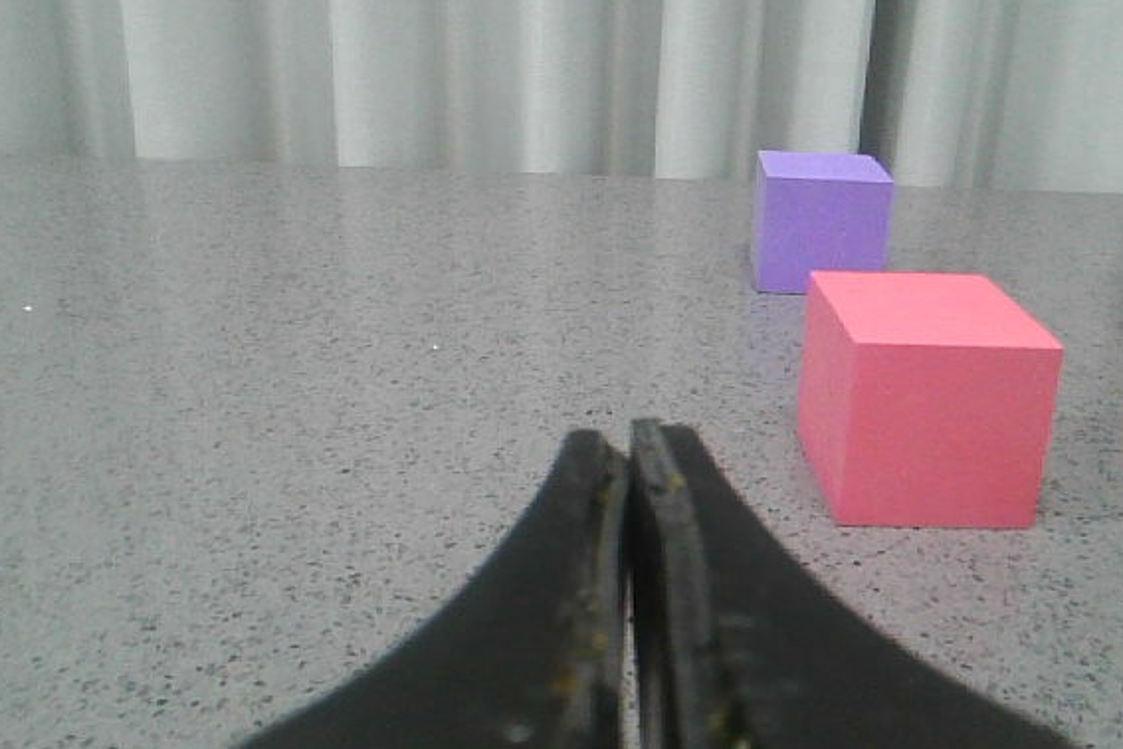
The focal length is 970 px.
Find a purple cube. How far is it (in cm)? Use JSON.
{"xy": [824, 205], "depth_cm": 46.4}
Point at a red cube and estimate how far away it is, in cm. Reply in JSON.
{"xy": [929, 375], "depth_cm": 27.4}
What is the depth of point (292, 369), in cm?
37.8
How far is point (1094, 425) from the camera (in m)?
0.358
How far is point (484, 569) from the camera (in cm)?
8.5
